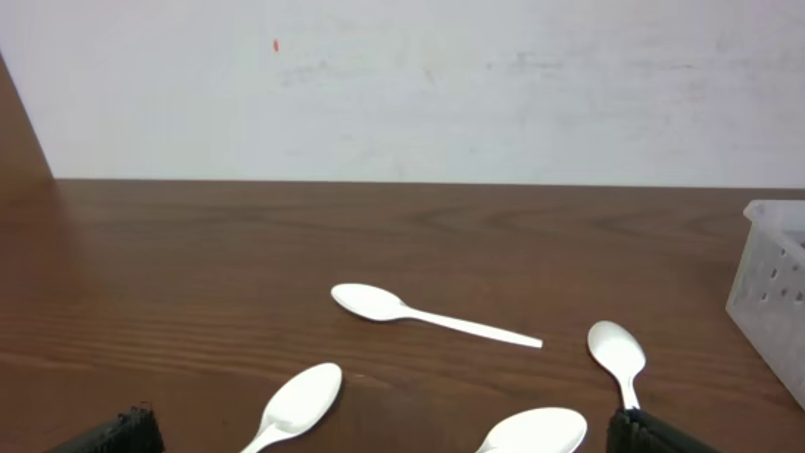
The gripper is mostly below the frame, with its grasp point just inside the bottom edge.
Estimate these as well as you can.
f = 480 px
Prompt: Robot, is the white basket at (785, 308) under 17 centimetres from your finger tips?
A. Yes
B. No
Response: B. No

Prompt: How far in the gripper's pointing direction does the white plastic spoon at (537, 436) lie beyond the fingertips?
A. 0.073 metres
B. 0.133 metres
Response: B. 0.133 metres

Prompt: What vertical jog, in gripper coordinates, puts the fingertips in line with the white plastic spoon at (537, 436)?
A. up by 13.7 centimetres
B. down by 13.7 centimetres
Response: B. down by 13.7 centimetres

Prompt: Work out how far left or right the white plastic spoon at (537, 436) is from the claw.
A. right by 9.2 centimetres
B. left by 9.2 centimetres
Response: A. right by 9.2 centimetres

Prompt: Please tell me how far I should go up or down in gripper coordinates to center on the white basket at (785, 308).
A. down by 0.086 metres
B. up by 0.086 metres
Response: A. down by 0.086 metres

